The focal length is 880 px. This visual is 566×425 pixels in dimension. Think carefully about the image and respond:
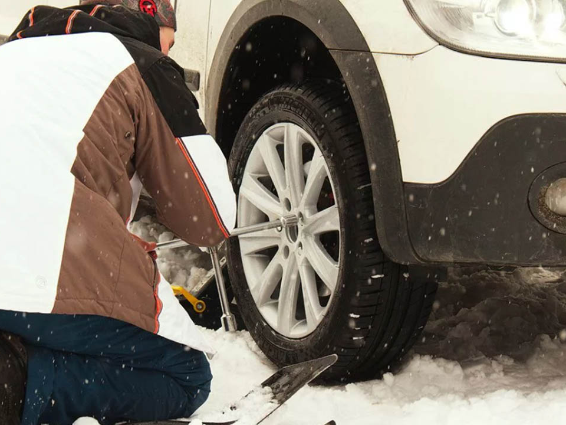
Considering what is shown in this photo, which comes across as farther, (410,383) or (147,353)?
(410,383)

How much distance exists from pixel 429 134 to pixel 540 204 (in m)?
0.32

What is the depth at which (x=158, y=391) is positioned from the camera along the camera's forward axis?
2269 millimetres

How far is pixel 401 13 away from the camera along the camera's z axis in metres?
2.18

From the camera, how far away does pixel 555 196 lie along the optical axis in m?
2.10

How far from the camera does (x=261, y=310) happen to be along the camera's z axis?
2.96 meters

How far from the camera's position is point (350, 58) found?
2.31 m

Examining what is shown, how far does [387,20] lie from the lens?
2208mm

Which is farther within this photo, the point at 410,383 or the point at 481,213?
the point at 410,383

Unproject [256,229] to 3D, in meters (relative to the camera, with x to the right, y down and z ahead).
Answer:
(-0.09, 0.06, 2.89)

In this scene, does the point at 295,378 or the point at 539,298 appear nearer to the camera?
the point at 295,378

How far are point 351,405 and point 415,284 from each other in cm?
39

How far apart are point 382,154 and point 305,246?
0.55 meters

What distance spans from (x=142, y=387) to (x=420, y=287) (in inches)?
32.9

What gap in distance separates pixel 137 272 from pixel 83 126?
36cm

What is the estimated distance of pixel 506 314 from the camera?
10.3 ft

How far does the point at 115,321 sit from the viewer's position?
2.09 m

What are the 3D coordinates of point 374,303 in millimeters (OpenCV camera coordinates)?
(258, 256, 2463)

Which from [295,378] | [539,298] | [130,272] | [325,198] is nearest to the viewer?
[130,272]

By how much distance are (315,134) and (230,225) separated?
40 centimetres

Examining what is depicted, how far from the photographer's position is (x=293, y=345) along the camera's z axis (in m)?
2.75

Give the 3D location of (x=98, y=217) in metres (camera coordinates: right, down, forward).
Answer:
(-0.41, 0.01, 1.96)

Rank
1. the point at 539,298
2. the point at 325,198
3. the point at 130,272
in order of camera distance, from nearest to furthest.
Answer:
the point at 130,272
the point at 325,198
the point at 539,298
